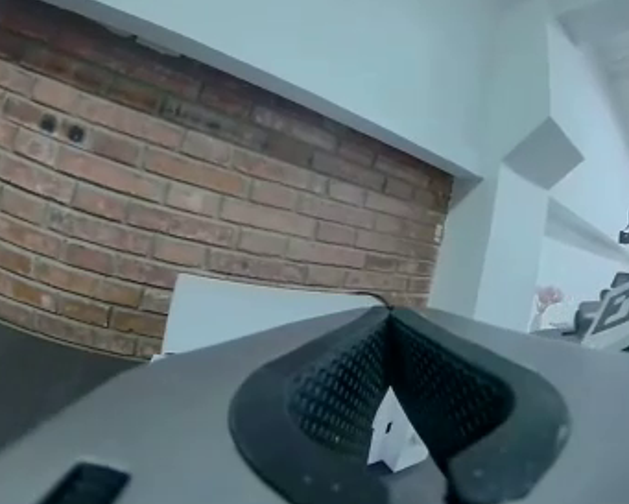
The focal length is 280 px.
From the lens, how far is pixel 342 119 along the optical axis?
0.607 metres

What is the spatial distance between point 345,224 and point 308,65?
16.44 inches

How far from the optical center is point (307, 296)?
61.0cm

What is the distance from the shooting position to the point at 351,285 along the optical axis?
808 mm

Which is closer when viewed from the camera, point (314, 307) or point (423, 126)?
point (314, 307)

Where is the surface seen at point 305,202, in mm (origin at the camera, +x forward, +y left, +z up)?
(702, 25, 123)

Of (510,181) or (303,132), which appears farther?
(510,181)

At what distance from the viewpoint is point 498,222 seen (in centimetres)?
75.3

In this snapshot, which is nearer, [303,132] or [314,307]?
[314,307]

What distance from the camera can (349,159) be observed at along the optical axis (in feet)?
2.361

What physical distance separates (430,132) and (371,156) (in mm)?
182

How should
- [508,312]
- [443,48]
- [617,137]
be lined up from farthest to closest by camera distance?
[617,137]
[508,312]
[443,48]

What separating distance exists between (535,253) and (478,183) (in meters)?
0.409

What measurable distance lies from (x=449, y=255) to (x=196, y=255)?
75.1cm

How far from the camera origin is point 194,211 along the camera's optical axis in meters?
0.616

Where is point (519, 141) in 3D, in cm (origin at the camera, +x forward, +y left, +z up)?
(64.5, -61.6, 31.3)

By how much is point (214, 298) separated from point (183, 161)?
0.305m

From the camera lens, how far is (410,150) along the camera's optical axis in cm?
68.5

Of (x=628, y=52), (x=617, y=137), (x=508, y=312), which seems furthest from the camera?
(x=617, y=137)

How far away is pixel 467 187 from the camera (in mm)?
823

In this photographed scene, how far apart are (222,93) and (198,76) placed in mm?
66

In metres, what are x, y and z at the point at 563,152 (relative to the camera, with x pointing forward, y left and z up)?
(0.670, -0.852, 0.302)

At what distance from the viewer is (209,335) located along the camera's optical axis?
1.190 feet
